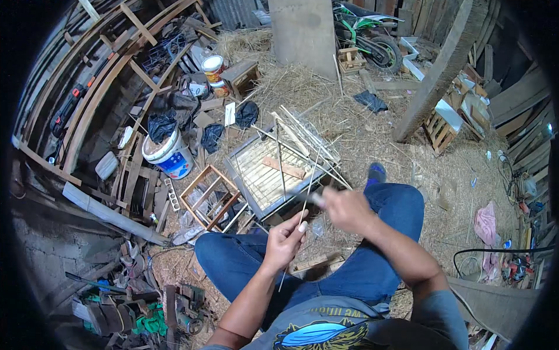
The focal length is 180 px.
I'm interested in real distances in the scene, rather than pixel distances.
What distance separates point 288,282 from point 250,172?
17.98 inches

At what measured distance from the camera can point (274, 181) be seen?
71.4 centimetres

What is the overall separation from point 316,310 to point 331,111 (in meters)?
1.167

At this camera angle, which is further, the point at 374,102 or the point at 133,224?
the point at 374,102

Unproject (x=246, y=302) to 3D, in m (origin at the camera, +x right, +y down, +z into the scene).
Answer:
(-0.080, 0.292, 0.335)

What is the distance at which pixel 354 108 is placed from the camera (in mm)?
1143

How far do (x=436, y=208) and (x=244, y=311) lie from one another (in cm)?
110.7

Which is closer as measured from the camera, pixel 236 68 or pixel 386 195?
pixel 386 195

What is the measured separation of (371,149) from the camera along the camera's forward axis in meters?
1.002

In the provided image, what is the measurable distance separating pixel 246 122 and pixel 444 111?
1.343 metres

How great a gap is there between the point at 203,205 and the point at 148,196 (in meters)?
0.538

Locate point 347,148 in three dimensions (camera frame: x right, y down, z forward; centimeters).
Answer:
(42.6, -17.1, 106.9)

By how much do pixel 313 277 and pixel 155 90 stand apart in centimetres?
156.5

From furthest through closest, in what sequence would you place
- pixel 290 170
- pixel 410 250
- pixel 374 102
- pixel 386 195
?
pixel 374 102, pixel 290 170, pixel 386 195, pixel 410 250

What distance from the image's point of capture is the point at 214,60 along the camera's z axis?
118.8cm

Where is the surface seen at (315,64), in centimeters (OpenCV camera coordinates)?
(28.2, -88.7, 124.0)

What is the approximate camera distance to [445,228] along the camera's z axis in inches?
27.45

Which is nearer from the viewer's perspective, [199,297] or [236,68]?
[199,297]

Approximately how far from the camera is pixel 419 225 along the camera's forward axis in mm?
380

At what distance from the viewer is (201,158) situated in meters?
1.249

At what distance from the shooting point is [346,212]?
353mm

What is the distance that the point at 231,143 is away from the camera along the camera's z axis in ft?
3.994

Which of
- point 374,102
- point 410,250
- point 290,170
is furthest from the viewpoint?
point 374,102
